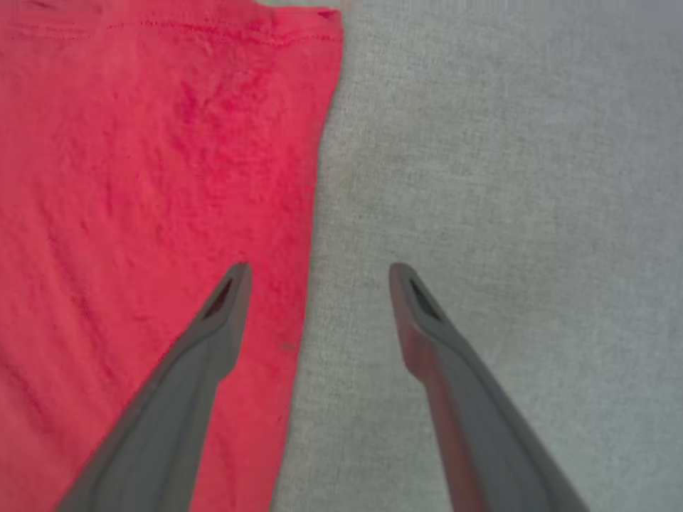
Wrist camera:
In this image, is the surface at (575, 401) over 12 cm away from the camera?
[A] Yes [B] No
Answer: A
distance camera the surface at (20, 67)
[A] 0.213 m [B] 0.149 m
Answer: B
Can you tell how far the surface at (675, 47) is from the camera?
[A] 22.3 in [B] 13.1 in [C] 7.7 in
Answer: C
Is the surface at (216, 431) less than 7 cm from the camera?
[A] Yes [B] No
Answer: B
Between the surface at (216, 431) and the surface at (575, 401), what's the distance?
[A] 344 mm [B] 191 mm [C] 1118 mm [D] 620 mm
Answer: B
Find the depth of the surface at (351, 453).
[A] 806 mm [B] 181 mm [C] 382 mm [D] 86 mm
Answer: B
